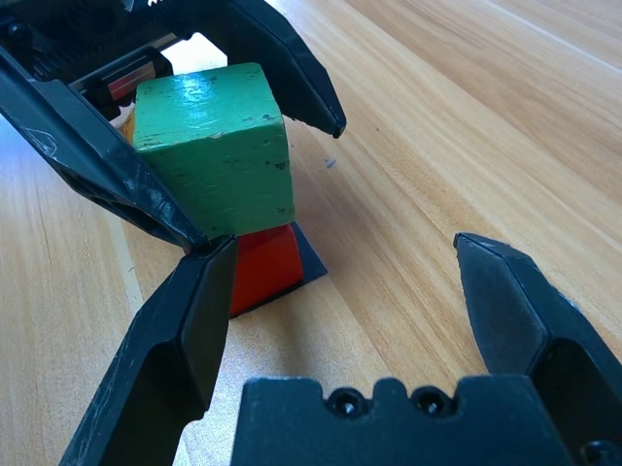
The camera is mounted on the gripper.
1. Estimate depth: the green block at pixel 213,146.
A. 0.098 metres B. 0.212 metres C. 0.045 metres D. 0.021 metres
A
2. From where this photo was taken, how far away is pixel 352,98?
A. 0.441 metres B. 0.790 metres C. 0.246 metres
C
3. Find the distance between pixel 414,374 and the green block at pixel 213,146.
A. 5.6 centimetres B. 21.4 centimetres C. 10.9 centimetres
C
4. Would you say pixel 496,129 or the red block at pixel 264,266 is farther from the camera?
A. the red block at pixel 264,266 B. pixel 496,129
B
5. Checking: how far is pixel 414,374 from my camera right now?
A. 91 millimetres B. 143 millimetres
B
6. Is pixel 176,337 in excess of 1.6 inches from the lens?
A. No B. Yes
B
